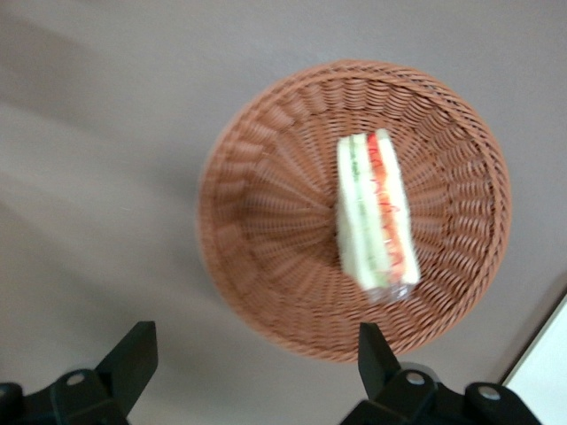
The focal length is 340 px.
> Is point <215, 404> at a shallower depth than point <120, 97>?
No
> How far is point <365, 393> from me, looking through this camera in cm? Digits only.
42.8
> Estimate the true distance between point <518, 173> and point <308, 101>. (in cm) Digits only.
23.5
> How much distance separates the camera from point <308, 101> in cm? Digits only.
32.4
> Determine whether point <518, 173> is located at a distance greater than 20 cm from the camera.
Yes
